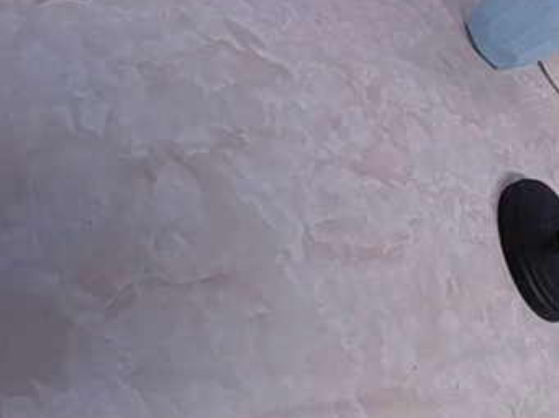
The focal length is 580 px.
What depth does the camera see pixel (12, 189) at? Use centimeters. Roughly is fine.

21 centimetres

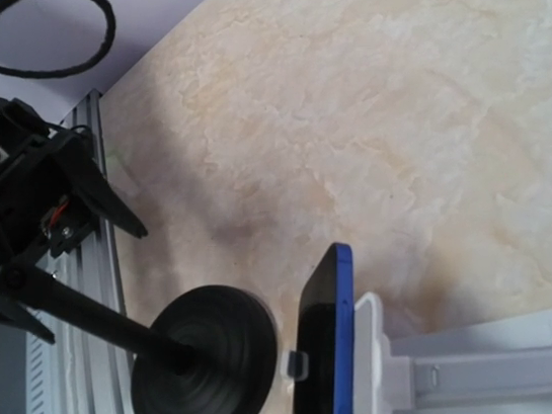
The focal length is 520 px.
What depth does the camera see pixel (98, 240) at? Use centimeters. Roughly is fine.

49 centimetres

